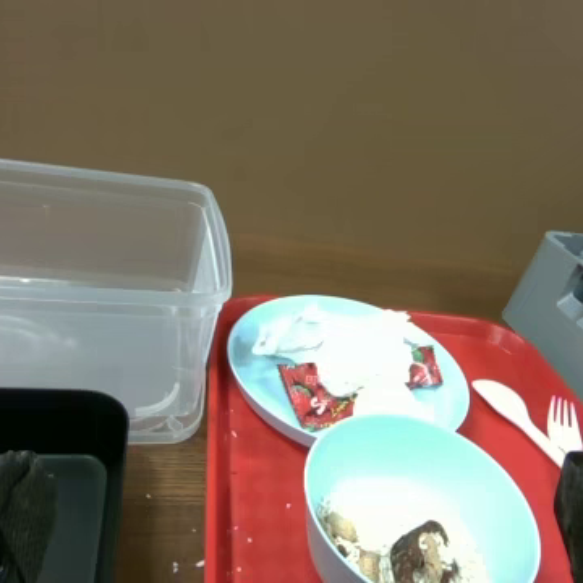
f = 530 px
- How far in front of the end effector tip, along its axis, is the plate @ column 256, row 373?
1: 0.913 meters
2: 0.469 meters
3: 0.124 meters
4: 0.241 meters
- 4
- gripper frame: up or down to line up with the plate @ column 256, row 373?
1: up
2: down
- 2
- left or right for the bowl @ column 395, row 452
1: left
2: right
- 2
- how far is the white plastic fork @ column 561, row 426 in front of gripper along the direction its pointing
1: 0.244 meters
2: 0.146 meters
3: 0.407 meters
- 1
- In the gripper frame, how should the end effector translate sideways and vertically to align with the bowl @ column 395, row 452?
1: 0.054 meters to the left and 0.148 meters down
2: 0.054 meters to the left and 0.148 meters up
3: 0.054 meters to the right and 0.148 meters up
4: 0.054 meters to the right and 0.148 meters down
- 4
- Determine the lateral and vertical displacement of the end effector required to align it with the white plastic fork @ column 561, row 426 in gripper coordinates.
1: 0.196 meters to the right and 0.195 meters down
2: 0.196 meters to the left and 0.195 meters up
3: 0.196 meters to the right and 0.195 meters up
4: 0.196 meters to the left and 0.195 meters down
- 1
